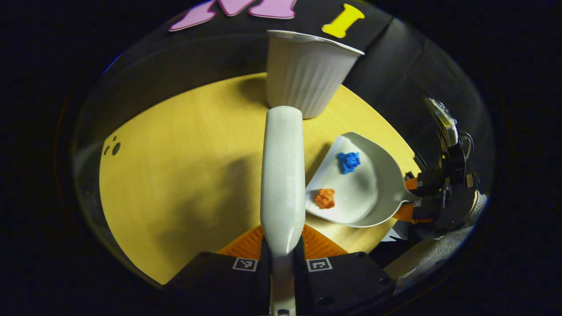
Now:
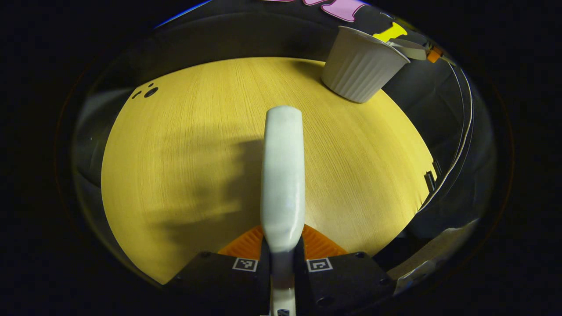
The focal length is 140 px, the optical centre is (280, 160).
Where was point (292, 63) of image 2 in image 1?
[233, 85]
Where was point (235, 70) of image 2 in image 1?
[179, 110]
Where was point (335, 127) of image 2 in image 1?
hidden
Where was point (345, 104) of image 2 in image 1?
hidden
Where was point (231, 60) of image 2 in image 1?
[178, 97]
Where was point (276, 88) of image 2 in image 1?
[214, 125]
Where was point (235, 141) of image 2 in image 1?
[183, 192]
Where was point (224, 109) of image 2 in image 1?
[171, 161]
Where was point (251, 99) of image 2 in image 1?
[192, 145]
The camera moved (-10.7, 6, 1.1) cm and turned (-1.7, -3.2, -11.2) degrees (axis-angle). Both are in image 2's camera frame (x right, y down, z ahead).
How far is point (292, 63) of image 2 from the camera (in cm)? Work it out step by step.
In image 1: (233, 85)
Lens distortion: too large to triangulate
Estimated depth ~ 36.4 cm
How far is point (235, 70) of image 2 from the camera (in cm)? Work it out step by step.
In image 1: (179, 110)
Lens distortion: too large to triangulate
Estimated depth ~ 29.6 cm
